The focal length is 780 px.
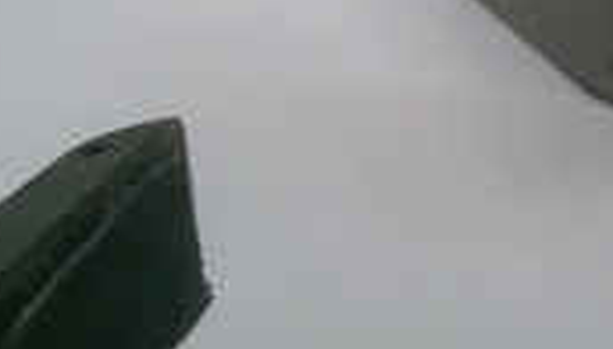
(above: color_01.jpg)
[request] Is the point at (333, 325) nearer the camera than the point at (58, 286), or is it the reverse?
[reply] point at (58, 286)
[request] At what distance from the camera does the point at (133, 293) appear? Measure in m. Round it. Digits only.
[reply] 0.08
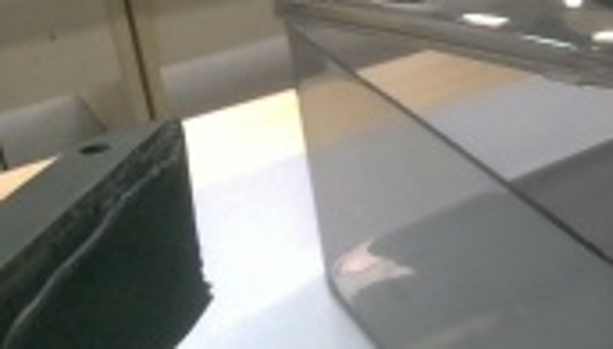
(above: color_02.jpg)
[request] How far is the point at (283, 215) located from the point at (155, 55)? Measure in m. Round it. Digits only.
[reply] 1.24
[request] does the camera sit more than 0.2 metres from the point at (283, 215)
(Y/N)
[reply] Y
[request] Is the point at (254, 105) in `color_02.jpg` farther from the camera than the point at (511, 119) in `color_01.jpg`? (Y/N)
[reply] Y
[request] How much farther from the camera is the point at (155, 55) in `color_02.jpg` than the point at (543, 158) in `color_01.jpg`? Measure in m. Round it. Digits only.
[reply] 1.26
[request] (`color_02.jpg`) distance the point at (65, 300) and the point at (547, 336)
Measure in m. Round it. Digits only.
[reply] 0.11
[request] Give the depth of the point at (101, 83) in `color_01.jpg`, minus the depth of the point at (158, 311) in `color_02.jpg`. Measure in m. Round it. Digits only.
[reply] 0.21
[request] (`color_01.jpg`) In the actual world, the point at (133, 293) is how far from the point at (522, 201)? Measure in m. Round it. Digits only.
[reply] 0.17
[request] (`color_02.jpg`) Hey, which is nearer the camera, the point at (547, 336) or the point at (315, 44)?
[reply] point at (547, 336)
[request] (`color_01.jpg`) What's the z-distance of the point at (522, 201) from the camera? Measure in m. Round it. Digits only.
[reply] 0.23
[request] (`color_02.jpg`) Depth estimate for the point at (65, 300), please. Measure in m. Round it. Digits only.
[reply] 0.07
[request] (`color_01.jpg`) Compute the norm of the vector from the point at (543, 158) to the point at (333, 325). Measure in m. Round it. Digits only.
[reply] 0.09
